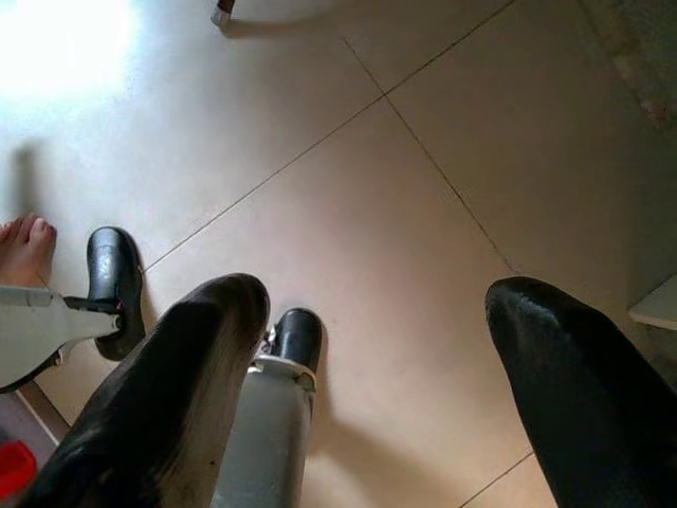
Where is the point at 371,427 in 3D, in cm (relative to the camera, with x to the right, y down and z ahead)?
(5.1, 28.2, 65.9)

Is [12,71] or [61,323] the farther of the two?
[12,71]

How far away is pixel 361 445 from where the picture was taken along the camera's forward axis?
2.163 feet

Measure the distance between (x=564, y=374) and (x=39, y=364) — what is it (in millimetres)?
514

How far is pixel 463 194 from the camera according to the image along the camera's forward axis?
2.159ft

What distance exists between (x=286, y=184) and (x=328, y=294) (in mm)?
179

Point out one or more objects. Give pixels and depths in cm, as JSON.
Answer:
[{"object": "tiled floor", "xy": [403, 213], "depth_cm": 65.5}]

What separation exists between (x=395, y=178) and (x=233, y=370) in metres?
0.595

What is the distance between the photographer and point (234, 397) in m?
0.084

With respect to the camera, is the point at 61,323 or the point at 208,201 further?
the point at 208,201

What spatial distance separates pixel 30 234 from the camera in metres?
0.626

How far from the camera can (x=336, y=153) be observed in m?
0.649

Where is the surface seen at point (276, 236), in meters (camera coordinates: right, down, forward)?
(-0.094, -0.014, 0.649)

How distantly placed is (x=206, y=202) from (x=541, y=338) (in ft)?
2.040

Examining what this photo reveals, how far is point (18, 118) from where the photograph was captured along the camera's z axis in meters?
0.634

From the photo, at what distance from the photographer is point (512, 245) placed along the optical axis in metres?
0.663

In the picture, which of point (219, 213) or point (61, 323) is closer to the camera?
point (61, 323)

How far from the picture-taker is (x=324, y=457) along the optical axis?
0.657m
